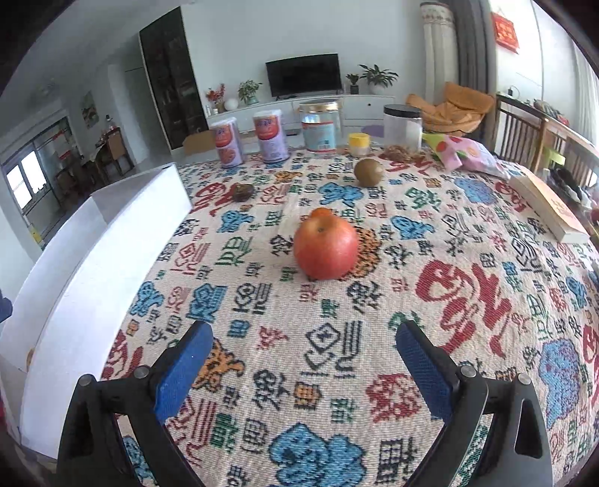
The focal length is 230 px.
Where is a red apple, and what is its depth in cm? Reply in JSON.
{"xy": [324, 248], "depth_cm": 20.9}
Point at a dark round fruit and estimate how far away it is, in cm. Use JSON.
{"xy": [242, 192], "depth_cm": 37.3}
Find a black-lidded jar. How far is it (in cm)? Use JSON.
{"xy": [403, 127], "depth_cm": 38.6}
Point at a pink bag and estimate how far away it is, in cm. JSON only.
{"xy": [464, 151], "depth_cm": 35.7}
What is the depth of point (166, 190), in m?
0.32
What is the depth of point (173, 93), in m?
2.23
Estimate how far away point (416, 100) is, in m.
1.49
